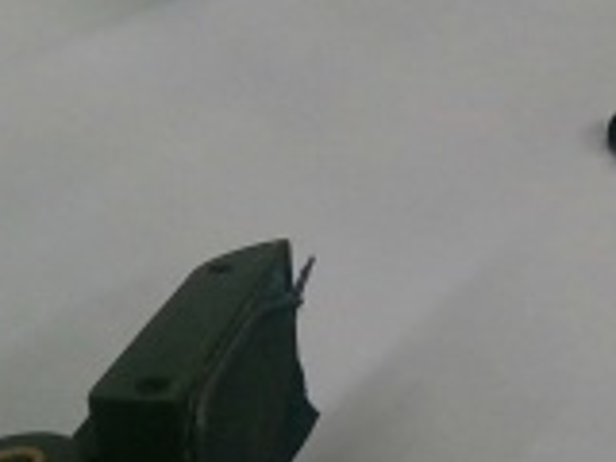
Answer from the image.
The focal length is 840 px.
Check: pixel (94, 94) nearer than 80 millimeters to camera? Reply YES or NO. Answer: NO
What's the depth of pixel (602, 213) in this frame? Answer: 170 millimeters
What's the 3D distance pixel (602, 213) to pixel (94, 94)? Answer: 103 millimeters
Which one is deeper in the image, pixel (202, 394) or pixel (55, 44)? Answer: pixel (55, 44)
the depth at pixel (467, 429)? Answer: 138 millimeters
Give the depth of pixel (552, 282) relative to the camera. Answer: 158 millimeters
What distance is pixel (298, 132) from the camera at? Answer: 171 millimeters
